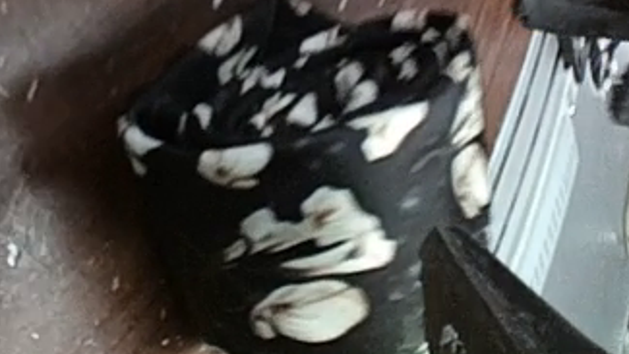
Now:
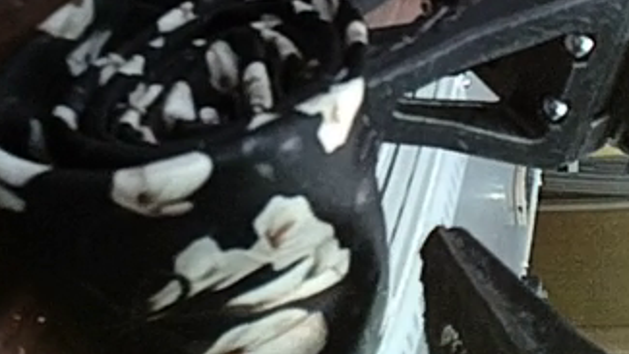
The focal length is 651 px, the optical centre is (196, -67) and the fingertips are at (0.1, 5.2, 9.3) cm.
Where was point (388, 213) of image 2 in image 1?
[492, 225]
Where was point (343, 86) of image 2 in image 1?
[402, 108]
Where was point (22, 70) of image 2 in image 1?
[177, 77]
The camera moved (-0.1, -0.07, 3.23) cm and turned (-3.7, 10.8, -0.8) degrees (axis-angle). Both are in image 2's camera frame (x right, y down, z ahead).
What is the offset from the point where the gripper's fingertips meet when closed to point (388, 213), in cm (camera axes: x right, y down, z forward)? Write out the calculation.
In image 1: (492, 225)
Lens distortion: too large to triangulate
Depth by eye ≈ 27.2 cm
Right of the camera ≈ 8.8 cm
Down from the camera ≈ 12.9 cm
From the fingertips = (right, down, depth) − fingertips = (8.8, 12.9, 27.2) − (0.1, 5.2, 9.3) = (8.7, 7.7, 17.9) cm
Is that point where the fingertips would close? no
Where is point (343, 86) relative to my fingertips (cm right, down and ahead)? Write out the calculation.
In image 1: (402, 108)
Lens distortion: too large to triangulate
Depth by eye ≈ 9.2 cm
Right of the camera = (x − centre x) × depth / focal length = (343 − 196) × 9.2 / 651 = 2.1 cm
Down from the camera = (y − centre y) × depth / focal length = (86 − (-67)) × 9.2 / 651 = 2.2 cm
From the fingertips = (right, down, depth) − fingertips = (2.1, 2.2, 9.2) − (0.1, 5.2, 9.3) = (2.0, -3.0, -0.1) cm
Is that point where the fingertips would close? no
